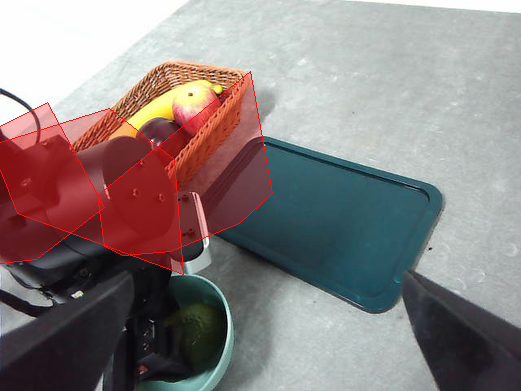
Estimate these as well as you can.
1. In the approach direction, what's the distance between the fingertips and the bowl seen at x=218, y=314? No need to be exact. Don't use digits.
Seven inches
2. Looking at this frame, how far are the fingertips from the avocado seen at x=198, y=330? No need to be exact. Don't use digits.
Nine inches
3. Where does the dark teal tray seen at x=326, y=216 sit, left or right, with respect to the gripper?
Right
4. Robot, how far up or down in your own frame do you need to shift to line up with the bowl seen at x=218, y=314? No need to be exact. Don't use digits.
Six inches down
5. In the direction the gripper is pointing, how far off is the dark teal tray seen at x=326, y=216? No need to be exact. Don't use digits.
Eleven inches
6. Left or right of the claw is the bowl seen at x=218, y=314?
Left
